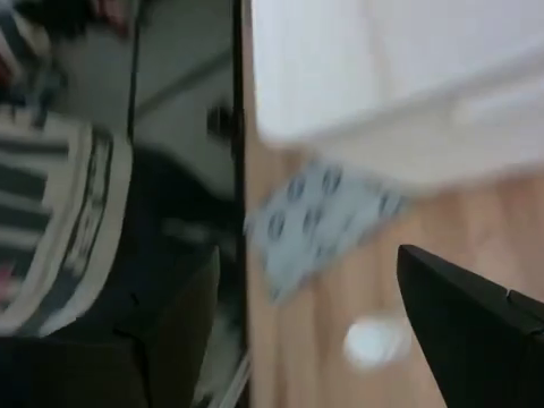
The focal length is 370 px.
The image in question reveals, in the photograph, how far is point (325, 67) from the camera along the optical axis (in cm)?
25.3

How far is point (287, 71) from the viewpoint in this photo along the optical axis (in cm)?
25.0

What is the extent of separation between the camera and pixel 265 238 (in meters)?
0.476

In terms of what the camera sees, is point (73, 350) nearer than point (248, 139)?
Yes

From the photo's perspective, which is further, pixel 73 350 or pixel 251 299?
pixel 251 299

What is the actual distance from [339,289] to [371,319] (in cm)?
4.7

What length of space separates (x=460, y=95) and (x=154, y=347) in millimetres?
181

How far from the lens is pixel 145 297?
0.072m

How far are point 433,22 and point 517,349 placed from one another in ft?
1.291

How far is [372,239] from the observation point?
0.394 m

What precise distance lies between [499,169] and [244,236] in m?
0.311

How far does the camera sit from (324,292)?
0.417 meters

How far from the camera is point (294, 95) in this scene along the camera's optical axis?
24.0 cm

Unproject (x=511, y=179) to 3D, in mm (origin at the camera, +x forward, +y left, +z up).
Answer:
(318, -212, 22)

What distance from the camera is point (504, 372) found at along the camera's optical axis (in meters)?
0.064

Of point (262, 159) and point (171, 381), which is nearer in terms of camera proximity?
point (171, 381)

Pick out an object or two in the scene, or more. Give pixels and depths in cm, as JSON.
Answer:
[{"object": "grey-green dotted packet", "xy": [317, 221], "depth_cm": 43.2}, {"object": "tiny white bottle", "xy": [376, 338], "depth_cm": 36.9}]

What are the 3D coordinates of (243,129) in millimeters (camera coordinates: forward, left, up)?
(532, 41, 107)
